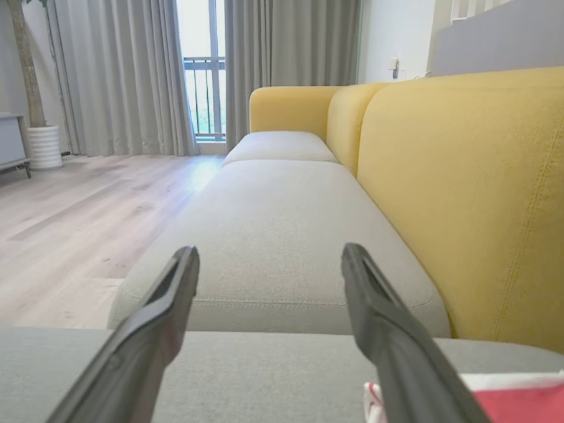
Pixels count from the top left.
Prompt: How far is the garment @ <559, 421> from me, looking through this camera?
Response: 221 millimetres.

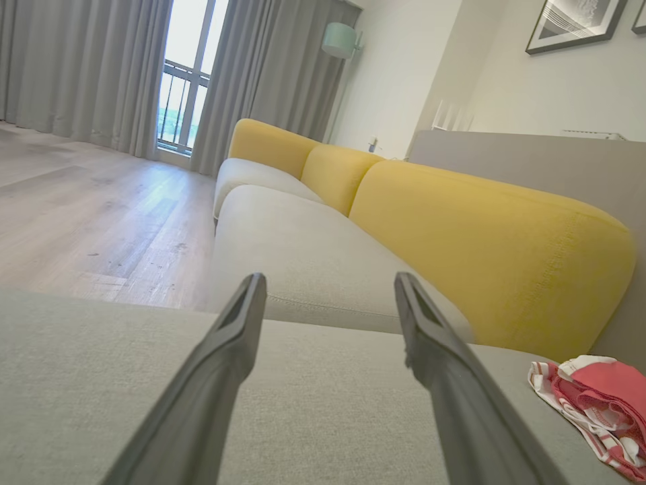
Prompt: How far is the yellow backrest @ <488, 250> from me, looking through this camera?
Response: 821 millimetres.

